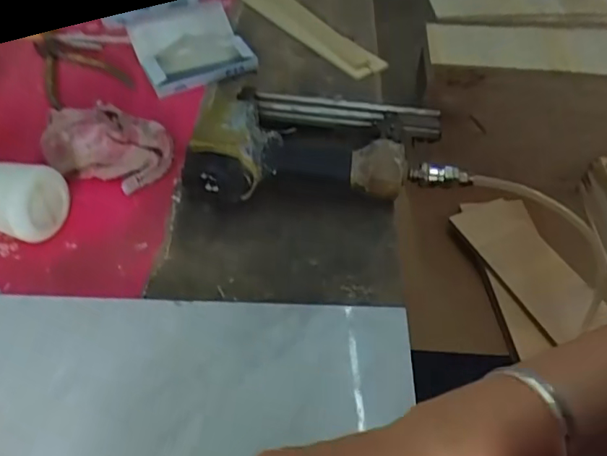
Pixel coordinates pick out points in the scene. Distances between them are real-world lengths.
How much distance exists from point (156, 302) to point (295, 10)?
448 mm

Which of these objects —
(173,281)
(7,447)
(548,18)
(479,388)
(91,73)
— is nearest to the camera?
(479,388)

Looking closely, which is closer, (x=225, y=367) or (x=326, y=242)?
(x=225, y=367)

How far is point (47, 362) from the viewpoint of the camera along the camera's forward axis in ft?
1.281

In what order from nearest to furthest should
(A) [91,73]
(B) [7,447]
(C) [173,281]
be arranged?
(B) [7,447]
(C) [173,281]
(A) [91,73]

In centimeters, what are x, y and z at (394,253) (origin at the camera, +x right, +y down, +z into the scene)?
(7.9, 2.2, 46.9)

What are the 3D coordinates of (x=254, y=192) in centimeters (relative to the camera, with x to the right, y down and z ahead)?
(-4.4, -3.2, 48.7)

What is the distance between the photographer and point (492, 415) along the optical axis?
271mm

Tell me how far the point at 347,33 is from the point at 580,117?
1.214ft

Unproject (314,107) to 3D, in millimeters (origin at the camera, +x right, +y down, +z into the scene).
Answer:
(12, -124, 562)

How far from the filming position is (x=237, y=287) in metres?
0.459

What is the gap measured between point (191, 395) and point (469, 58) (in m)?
0.851

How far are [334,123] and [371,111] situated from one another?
40 mm

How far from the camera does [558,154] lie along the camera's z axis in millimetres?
829

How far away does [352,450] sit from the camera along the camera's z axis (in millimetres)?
264

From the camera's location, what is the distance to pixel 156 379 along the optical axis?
38.0 cm

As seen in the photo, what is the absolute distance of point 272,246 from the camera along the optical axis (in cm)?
47.8

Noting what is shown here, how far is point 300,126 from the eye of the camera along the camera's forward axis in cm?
55.5

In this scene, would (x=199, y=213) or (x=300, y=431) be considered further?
(x=199, y=213)

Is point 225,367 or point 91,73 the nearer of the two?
point 225,367

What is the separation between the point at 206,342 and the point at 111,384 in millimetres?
70

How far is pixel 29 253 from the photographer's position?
480 mm

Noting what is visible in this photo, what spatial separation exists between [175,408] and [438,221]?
1.817ft
